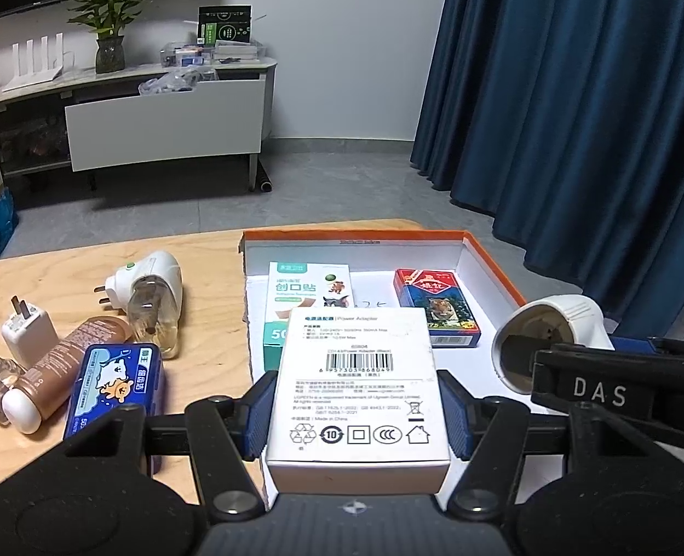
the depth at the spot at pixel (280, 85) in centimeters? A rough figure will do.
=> 152
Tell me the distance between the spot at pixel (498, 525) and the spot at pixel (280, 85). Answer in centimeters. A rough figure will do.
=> 170
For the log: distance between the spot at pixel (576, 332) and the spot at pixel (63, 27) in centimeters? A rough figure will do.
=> 171
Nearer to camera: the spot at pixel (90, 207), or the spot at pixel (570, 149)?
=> spot at pixel (570, 149)
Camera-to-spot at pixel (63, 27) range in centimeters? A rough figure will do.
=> 102
